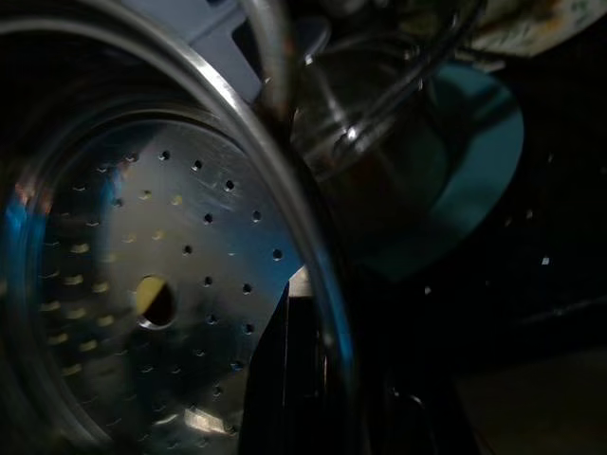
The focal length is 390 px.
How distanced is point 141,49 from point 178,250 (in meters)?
0.078

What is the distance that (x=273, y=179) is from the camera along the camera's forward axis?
7.4 centimetres

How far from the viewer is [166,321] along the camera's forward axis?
0.154 metres

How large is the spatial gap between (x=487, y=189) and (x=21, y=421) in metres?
0.251

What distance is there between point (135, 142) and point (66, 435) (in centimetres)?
12.6

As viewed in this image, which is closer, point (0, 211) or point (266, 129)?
point (266, 129)

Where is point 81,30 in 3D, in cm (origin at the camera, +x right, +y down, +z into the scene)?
(-5.6, -4.8, 9.6)

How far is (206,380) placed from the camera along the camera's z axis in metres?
0.150

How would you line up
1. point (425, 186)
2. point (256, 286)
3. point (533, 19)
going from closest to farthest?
point (256, 286) → point (425, 186) → point (533, 19)

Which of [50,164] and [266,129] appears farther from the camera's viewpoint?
[50,164]

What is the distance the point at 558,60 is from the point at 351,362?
0.987 feet

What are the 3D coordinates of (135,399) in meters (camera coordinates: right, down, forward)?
(-0.071, 0.075, 0.160)

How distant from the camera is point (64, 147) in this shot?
152 millimetres

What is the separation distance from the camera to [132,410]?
0.524ft

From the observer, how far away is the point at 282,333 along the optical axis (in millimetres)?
75

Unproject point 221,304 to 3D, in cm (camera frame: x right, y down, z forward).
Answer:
(-3.0, 3.1, 14.2)

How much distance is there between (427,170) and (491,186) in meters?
0.037

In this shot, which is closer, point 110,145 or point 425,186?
point 110,145

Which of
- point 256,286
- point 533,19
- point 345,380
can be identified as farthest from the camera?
point 533,19

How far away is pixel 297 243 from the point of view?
7.3 centimetres

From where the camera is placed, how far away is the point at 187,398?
15.3 centimetres

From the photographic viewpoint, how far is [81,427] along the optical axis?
0.533 ft

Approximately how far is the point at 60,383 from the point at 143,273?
6.7 centimetres
